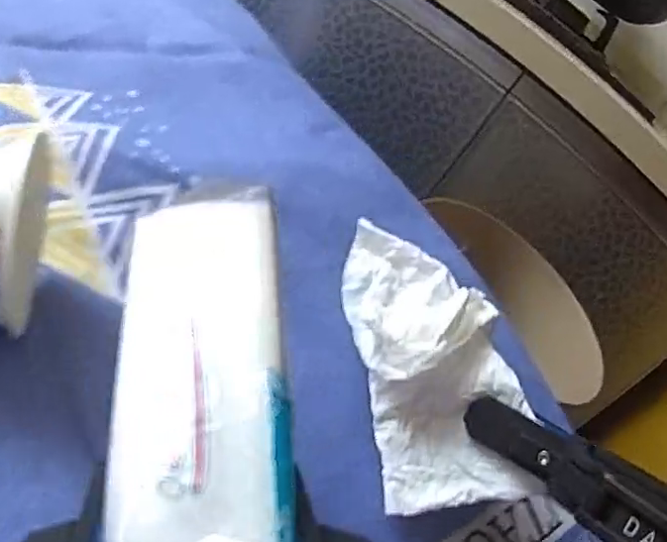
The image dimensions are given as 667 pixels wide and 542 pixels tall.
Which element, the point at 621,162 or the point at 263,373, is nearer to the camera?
the point at 263,373

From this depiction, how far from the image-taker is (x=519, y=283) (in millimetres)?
578

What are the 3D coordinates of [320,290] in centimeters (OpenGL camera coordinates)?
(-0.6, -0.9, -28.8)

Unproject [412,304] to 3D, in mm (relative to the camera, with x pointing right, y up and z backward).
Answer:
(32, -13, -247)

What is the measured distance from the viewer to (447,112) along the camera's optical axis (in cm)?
68.8

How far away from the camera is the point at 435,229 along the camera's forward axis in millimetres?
378

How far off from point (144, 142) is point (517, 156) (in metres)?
0.51

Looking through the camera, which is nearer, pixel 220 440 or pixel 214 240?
pixel 220 440

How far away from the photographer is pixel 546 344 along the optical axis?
1.820 ft

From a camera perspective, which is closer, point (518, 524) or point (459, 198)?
point (518, 524)

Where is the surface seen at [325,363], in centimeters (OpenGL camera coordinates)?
(-0.3, -4.0, -26.7)

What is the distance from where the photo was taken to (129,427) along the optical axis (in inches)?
4.24

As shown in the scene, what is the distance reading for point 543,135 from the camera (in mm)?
658

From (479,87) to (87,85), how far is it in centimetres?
48.1

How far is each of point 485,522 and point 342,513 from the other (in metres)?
0.08

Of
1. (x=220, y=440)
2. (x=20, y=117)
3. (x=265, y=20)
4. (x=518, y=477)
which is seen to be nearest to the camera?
(x=220, y=440)

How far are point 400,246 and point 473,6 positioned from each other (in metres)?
0.46

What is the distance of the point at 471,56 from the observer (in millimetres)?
649

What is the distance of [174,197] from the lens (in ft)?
0.89

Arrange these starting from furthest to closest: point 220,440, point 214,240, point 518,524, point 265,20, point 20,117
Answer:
point 265,20 → point 518,524 → point 20,117 → point 214,240 → point 220,440

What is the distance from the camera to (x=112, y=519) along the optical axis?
95 millimetres

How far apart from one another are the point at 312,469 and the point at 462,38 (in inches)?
21.84

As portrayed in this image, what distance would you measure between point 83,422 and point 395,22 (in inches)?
23.68
